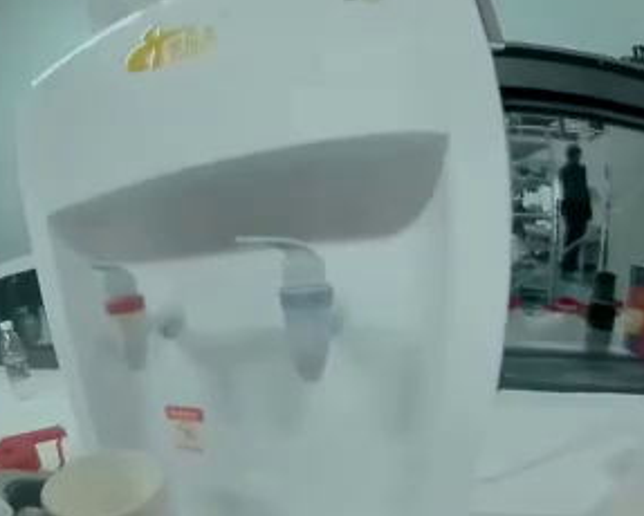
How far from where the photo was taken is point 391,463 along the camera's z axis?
197 mm

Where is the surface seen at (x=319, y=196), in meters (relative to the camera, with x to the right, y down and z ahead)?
(-0.001, -0.031, 0.184)

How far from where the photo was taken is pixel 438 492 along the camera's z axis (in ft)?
0.571

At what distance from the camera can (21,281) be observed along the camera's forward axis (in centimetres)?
96.6

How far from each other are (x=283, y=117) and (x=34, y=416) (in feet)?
2.733

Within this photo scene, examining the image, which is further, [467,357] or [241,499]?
[241,499]

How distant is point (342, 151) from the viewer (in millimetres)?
172

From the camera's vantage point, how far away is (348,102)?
166 millimetres

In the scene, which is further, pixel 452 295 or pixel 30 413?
pixel 30 413

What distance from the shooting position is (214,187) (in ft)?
0.599

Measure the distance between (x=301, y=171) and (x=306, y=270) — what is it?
51mm

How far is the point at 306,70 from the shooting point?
166 mm

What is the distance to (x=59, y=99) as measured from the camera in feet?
0.594

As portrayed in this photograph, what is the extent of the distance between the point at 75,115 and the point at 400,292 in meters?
0.218

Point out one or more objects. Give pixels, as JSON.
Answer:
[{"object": "cup", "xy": [99, 496]}]

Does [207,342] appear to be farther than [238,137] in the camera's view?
Yes

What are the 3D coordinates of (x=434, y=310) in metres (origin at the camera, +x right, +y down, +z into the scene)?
(0.058, 0.025, 0.185)

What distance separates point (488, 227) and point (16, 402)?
1027 millimetres
